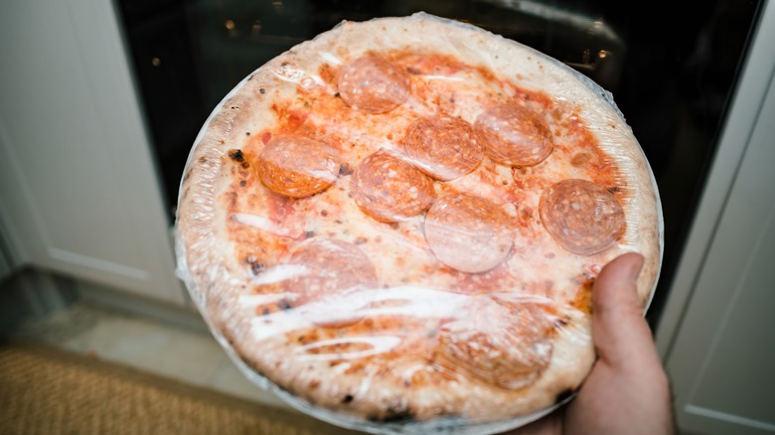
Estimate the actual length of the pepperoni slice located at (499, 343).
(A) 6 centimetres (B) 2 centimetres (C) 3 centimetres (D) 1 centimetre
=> A
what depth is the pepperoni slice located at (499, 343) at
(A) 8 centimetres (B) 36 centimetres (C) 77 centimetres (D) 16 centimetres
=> B
